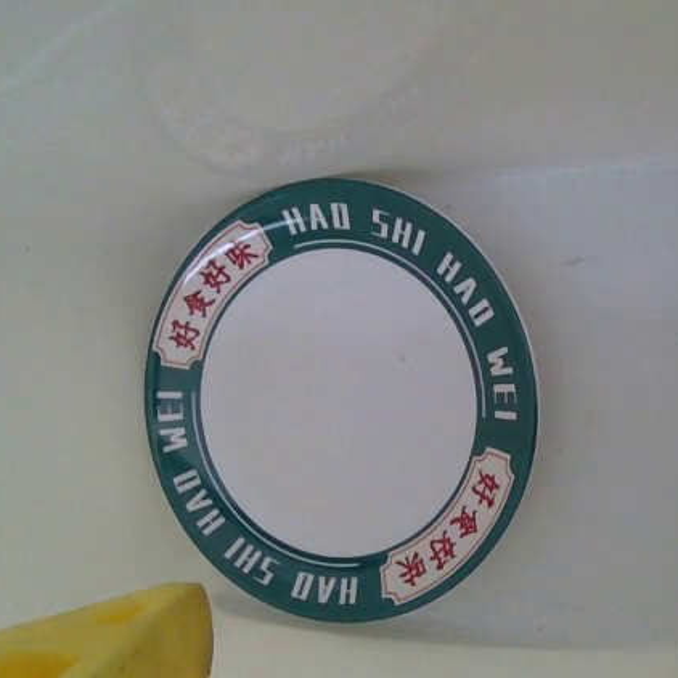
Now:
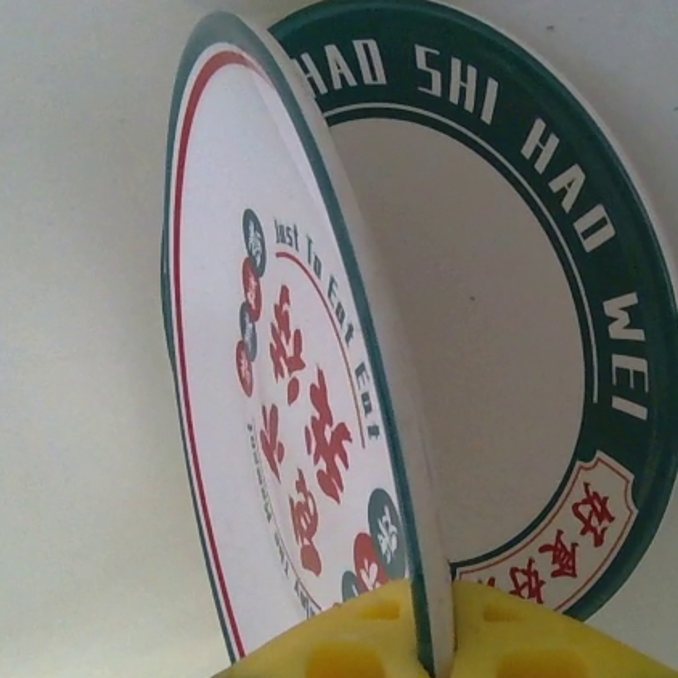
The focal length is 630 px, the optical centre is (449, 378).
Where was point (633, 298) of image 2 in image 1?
[505, 349]
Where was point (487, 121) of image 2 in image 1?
[416, 253]
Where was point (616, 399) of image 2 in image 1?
[497, 412]
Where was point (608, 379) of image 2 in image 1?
[491, 401]
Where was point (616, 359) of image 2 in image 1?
[496, 387]
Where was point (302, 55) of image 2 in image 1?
[292, 208]
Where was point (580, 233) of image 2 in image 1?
[473, 316]
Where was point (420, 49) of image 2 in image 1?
[376, 211]
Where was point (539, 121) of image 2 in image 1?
[448, 254]
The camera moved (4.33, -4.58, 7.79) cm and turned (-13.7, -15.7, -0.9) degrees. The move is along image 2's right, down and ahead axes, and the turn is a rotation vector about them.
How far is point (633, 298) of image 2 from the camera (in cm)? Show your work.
Same point in image 1: (505, 349)
Lens distortion: small
With the camera's turn undone = (505, 349) rotated by (13.7, 15.7, 0.9) degrees = (697, 187)
Parallax in y = 187 - 298 = -111 px
Pixels from centre = 187 - 378 = -191 px
Depth = (focal length * move down - pixels from centre * move ahead) / parallax = (630 * (-4.58) - (-191) * 7.79) / (-111) = (-2885.4 - (-1487.89)) / (-111) = -1397.51 / (-111) = 12.6 cm
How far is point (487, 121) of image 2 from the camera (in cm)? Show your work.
Same point in image 1: (416, 253)
Lens distortion: small
With the camera's turn undone = (416, 253) rotated by (13.7, 15.7, 0.9) degrees = (600, 80)
Parallax in x = 600 - 487 = 113 px
Pixels from centre = 600 - 449 = 151 px
Depth = (focal length * move right - pixels from centre * move ahead) / parallax = (630 * 4.33 - 151 * 7.79) / 113 = (2727.9 - 1176.29) / 113 = 1551.61 / 113 = 13.7 cm
